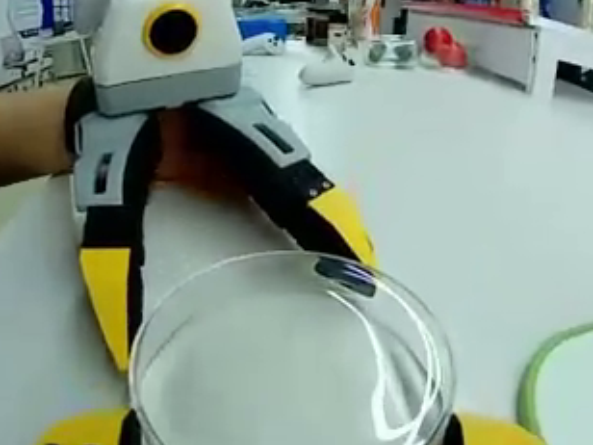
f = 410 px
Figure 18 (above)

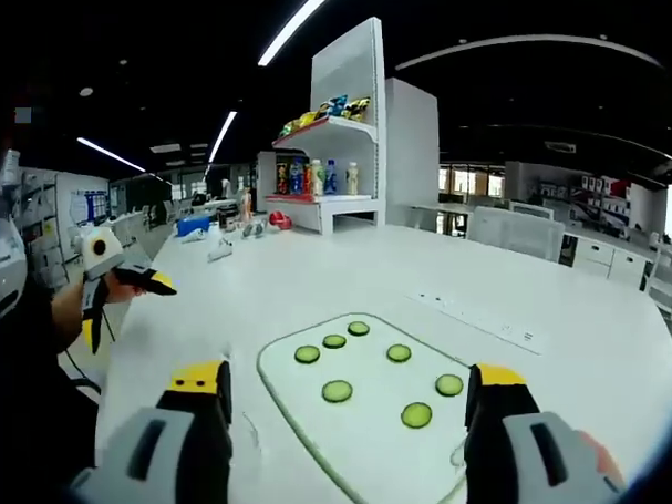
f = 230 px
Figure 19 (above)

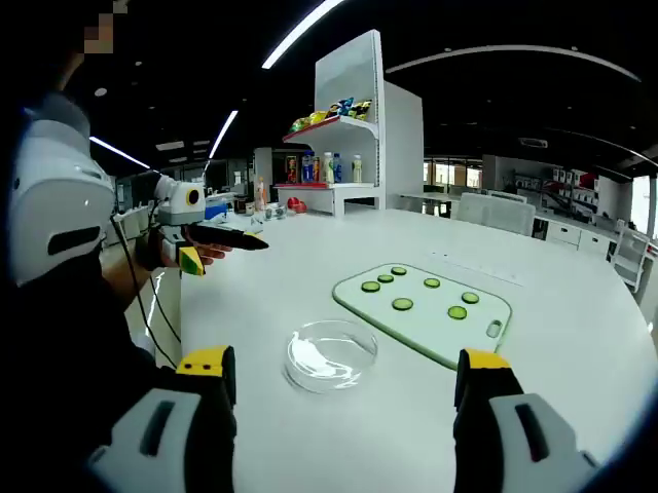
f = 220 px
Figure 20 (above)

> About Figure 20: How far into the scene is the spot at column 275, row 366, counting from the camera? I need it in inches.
It's roughly 8.5 inches from the lens.
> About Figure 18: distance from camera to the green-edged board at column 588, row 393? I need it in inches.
Roughly 4.5 inches from the viewpoint.
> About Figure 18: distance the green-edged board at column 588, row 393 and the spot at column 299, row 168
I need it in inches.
6.3 inches
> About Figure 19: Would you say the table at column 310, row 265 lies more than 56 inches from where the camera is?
Nope
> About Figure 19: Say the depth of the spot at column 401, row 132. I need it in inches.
I'd say 101.4 inches.
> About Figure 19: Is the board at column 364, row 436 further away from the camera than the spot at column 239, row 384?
Nope
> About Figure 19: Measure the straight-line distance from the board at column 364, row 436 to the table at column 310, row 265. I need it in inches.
Estimated: 20.0 inches.
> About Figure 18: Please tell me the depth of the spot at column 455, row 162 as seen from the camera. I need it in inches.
Around 12.9 inches.
